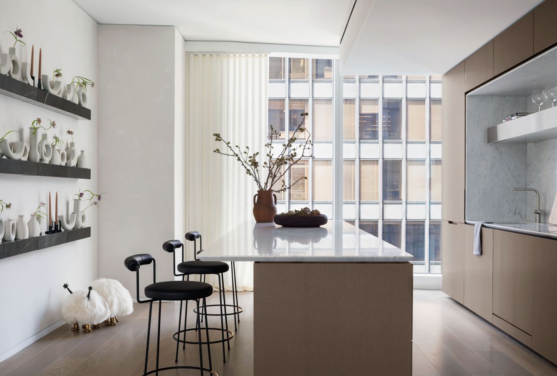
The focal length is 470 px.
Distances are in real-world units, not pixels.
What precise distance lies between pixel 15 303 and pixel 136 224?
166cm

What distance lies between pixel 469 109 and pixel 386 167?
1.27 metres

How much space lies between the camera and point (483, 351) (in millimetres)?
3309

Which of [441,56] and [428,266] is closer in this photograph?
[441,56]

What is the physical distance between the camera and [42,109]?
3662 mm

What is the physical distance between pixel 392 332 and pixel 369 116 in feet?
12.6

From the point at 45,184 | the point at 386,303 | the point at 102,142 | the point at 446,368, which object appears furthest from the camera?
the point at 102,142

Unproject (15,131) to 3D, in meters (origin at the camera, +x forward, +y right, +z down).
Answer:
(3.27, -1.82, -0.39)

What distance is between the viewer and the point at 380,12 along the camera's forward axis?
126 inches

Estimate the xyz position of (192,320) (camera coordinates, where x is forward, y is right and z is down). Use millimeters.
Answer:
(4078, -740, 1143)

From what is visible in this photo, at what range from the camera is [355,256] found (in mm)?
1933

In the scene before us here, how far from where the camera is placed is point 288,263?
203 centimetres

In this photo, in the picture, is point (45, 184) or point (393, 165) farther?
point (393, 165)

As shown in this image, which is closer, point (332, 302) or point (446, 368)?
point (332, 302)

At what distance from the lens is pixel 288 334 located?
6.70ft

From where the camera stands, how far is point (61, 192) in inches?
155

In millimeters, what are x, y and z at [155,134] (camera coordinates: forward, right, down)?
(4844, -1263, -552)

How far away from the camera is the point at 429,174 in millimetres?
5504

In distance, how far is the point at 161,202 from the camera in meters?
4.84

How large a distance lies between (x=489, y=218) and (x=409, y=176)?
124cm

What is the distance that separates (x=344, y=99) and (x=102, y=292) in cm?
339

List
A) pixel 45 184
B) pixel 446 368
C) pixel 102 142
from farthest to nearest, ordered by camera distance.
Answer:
pixel 102 142 > pixel 45 184 > pixel 446 368

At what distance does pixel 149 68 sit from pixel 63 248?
2002mm
